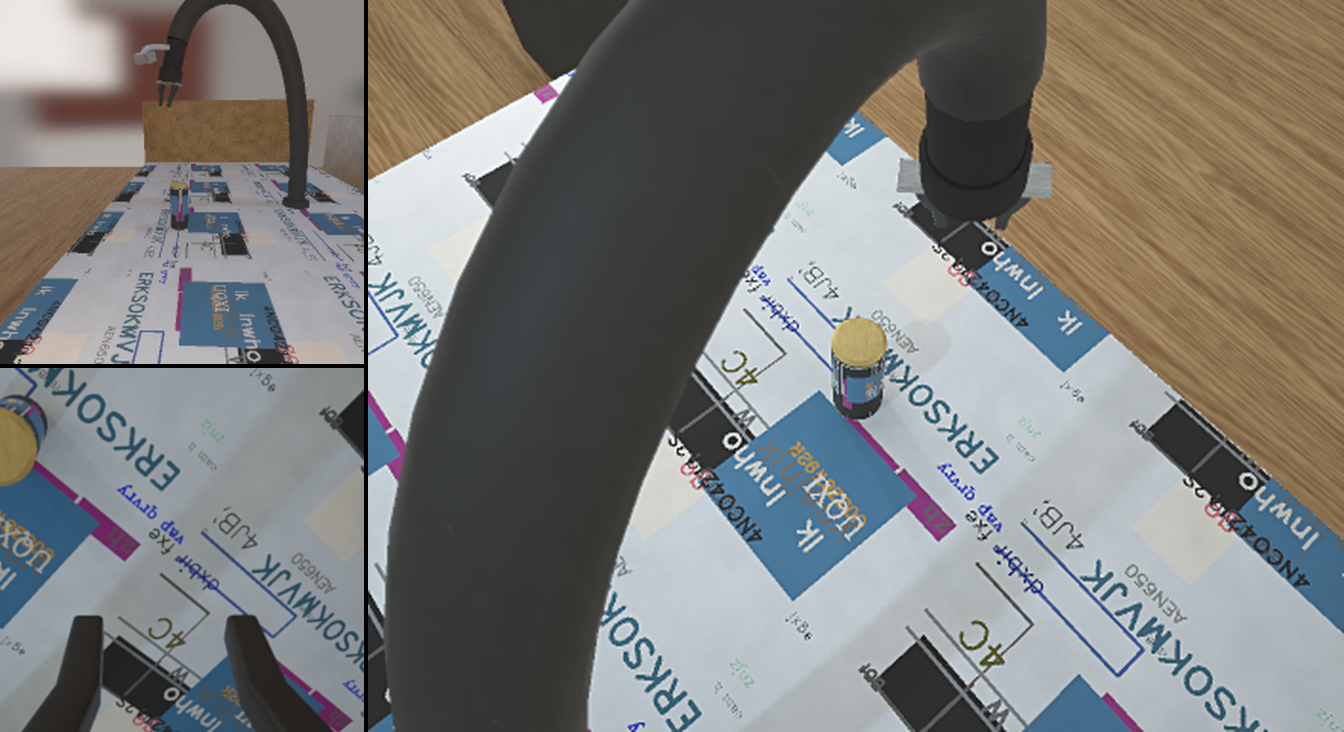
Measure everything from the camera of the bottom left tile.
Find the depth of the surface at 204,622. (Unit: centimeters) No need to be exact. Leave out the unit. 54
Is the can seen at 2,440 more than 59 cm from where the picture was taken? nope
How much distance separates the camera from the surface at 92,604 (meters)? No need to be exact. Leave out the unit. 0.50
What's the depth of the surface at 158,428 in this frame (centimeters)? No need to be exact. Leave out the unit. 44
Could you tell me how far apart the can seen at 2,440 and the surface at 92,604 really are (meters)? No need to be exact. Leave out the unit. 0.25
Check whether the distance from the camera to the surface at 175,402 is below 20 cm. nope
